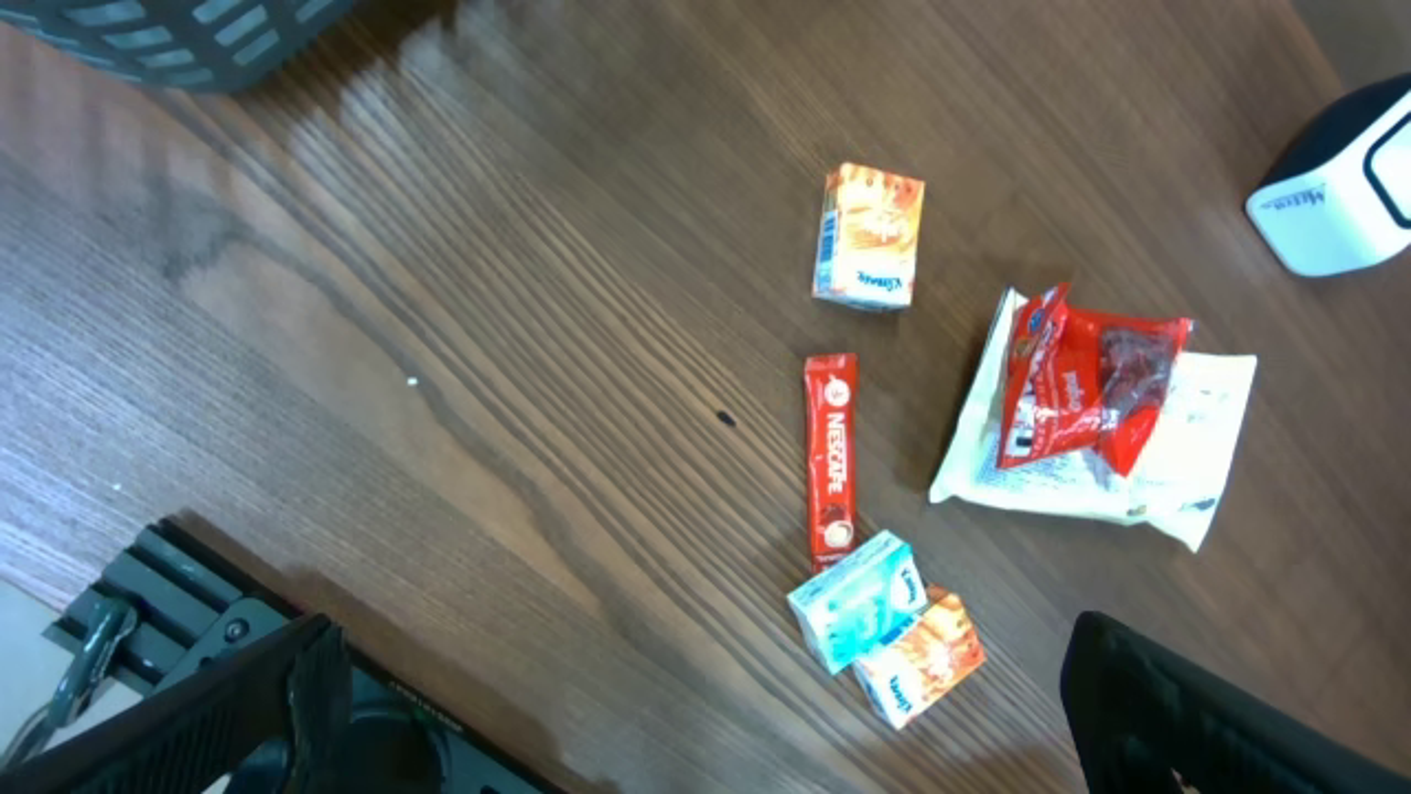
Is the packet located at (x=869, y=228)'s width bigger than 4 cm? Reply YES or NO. YES
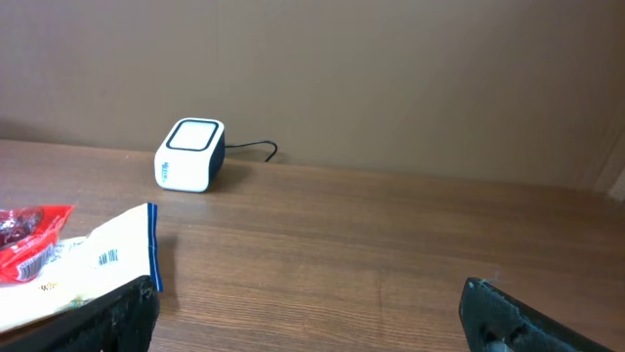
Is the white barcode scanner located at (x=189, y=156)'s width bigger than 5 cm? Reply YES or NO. YES
